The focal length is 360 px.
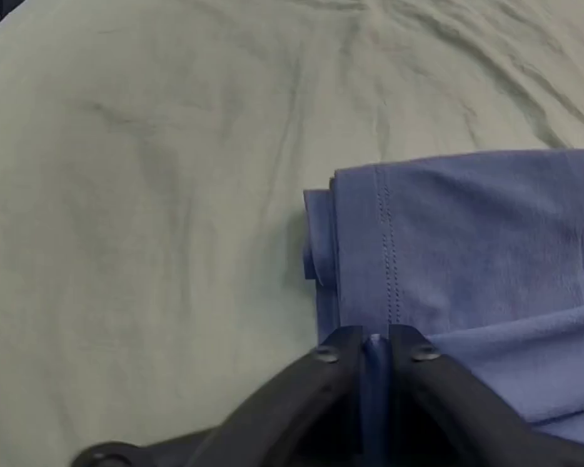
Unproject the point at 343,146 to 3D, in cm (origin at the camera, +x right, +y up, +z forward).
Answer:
(2.6, 4.4, 17.6)

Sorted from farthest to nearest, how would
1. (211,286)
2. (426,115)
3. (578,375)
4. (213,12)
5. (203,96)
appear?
(213,12)
(203,96)
(426,115)
(211,286)
(578,375)

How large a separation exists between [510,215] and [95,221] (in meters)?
0.205

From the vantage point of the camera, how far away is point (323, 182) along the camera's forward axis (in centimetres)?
16.9

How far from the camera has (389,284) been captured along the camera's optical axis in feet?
0.390

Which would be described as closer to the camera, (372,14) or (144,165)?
(144,165)

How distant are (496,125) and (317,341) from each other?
147 mm

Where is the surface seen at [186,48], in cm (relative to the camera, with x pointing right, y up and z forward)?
(-9.0, 14.1, 25.1)

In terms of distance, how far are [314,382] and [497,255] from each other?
0.271ft

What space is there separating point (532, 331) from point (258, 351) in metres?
0.102

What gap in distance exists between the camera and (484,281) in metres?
0.116

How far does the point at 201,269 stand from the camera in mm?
159

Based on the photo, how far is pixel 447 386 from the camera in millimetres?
73

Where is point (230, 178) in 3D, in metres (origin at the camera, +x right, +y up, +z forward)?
(-0.032, 0.027, 0.180)

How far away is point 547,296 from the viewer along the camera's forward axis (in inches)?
4.28

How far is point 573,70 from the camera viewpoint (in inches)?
6.91

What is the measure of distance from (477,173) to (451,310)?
0.055 metres

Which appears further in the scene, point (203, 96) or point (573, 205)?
point (203, 96)

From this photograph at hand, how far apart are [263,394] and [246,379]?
2.25 inches

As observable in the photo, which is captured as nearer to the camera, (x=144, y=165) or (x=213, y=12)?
(x=144, y=165)

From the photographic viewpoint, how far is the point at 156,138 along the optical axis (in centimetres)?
20.5

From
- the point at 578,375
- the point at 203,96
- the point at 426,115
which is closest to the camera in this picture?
the point at 578,375

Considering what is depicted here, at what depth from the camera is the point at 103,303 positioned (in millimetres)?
160
